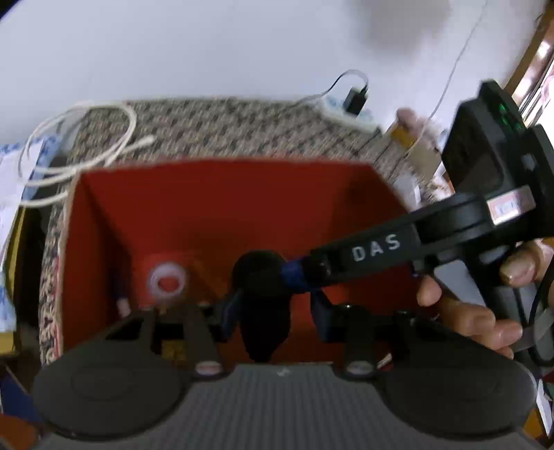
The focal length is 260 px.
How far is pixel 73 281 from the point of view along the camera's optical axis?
0.385 ft

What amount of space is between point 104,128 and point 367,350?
0.522 meters

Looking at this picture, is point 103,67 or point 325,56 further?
point 325,56

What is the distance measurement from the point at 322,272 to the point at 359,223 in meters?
0.203

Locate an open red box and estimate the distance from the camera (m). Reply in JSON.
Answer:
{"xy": [215, 215], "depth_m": 0.251}

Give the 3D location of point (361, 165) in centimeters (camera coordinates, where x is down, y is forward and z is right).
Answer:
(-7.2, 27.4, 8.5)

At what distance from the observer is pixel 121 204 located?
0.617 feet

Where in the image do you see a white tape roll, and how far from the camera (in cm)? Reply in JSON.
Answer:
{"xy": [167, 282], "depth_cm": 24.4}

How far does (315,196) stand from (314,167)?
0.153ft

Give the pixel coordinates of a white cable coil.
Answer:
(83, 145)

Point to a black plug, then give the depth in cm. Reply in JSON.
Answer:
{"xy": [353, 104], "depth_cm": 57.8}

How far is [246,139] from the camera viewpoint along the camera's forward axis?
0.461 m

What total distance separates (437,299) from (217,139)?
424mm

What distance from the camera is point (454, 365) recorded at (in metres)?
0.052

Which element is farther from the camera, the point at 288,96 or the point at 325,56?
the point at 288,96

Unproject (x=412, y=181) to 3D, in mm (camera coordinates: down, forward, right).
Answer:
(-84, 407, 222)

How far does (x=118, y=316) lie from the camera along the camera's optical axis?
0.203 meters

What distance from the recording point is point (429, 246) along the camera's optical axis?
0.288ft

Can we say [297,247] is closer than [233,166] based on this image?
No

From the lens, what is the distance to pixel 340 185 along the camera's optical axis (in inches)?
11.51

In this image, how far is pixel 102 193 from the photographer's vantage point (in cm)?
16.8
